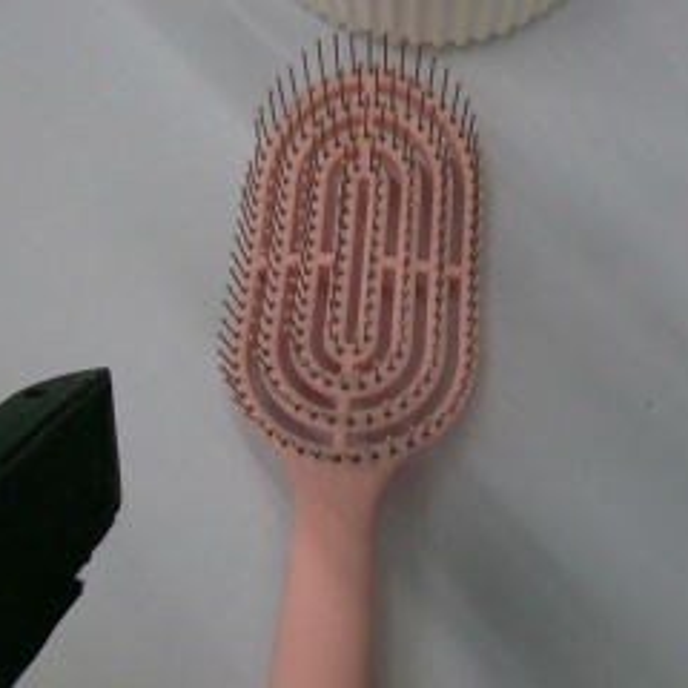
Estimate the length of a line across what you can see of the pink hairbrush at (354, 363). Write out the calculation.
Actual size ≈ 7.0 cm
Edges: (224, 359), (473, 367)
Apparent size = √((473 − 224)² + (367 − 359)²) = 249 px
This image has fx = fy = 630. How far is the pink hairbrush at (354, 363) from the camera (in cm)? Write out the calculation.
Distance = focal length × actual size ÷ apparent size = 630 × 7.0 ÷ 249 = 17.7 cm
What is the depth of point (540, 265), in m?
0.189
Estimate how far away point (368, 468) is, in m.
0.156
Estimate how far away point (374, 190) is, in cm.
18.2
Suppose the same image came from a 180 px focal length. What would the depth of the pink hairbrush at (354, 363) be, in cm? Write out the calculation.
Distance = focal length × actual size ÷ apparent size = 180 × 7.0 ÷ 249 = 5.1 cm
